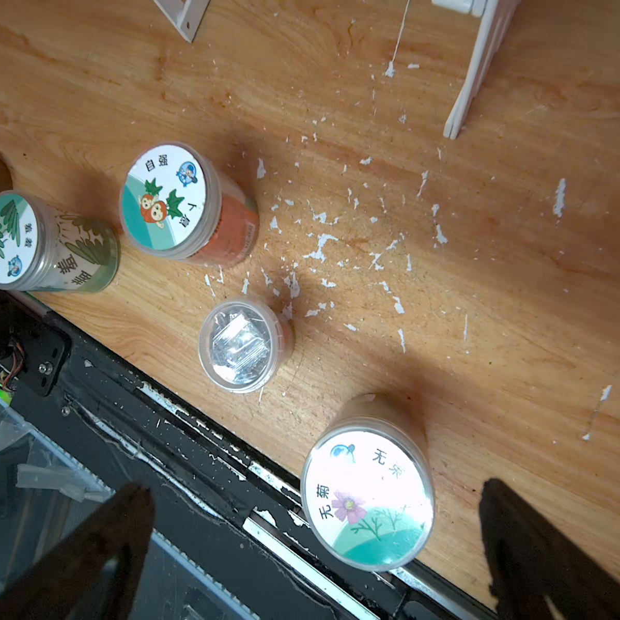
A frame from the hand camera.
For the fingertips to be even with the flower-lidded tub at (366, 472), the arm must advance 8.7 cm.
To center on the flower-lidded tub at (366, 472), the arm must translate right.
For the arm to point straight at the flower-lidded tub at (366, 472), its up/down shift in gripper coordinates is 9.7 cm down.
